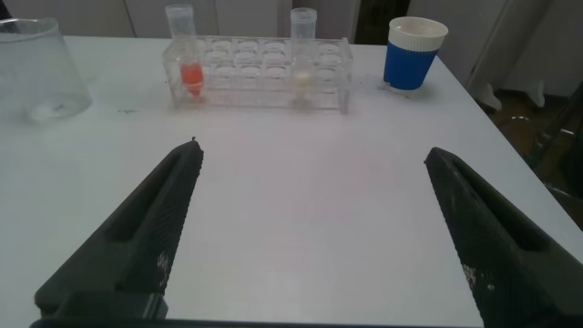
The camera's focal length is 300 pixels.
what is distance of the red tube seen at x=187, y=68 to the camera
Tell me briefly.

Depth: 14.9 inches.

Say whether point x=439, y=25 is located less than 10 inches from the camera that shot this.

No

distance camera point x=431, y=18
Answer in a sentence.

That's 54.6 inches.

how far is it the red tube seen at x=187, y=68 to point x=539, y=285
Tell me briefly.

Straight line: 15.6 inches.

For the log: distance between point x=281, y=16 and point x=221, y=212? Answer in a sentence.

I'd say 36.7 inches.

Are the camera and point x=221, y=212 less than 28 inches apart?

Yes

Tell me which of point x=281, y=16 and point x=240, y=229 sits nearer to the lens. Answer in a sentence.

Point x=240, y=229 is in front.

